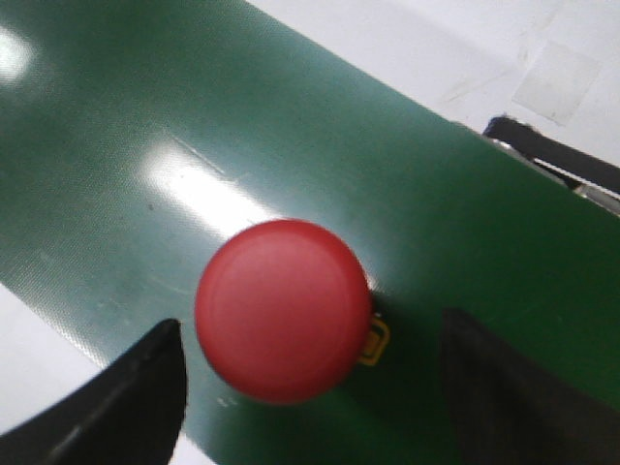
[request] Quick one: is the red button at <283, 299> under 7cm wide?
a. No
b. Yes
[reply] b
[request] Looking at this photo, what's the depth of the red button at <283, 299>?
a. 10.4cm
b. 17.2cm
[reply] a
